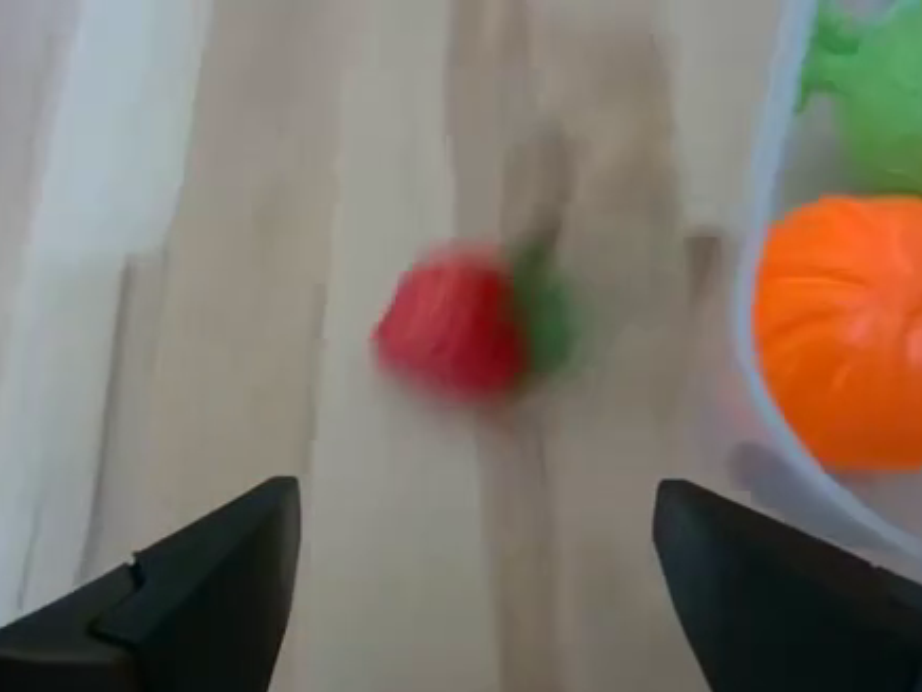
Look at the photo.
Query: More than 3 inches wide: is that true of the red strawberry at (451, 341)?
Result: No
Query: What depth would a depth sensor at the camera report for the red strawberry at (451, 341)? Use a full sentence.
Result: The image puts the red strawberry at (451, 341) at a depth of 6.0 inches.
